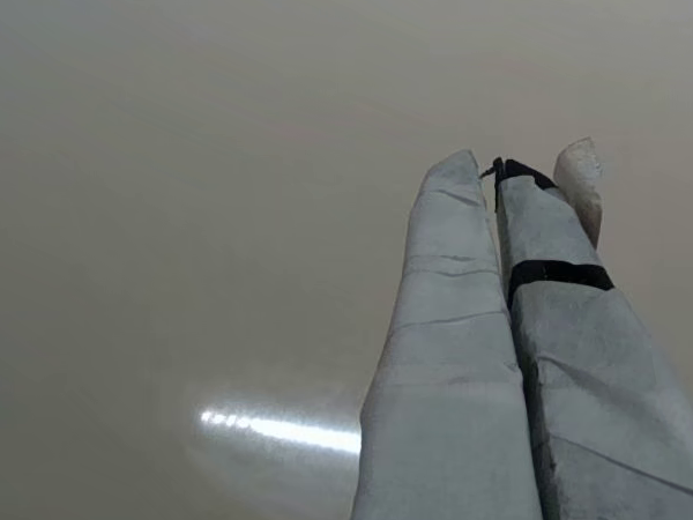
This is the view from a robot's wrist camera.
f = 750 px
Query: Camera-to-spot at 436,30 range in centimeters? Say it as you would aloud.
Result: Thirty-two centimetres
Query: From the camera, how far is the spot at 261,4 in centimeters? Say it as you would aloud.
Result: Thirty-three centimetres
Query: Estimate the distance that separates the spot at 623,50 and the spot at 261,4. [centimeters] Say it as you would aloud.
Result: Sixteen centimetres
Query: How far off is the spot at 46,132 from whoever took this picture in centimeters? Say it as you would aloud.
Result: Thirty centimetres
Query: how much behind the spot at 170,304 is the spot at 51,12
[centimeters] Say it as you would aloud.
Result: Seven centimetres
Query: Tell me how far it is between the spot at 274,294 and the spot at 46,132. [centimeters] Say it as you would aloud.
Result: Twelve centimetres
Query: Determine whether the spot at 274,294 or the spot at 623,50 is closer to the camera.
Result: The spot at 274,294
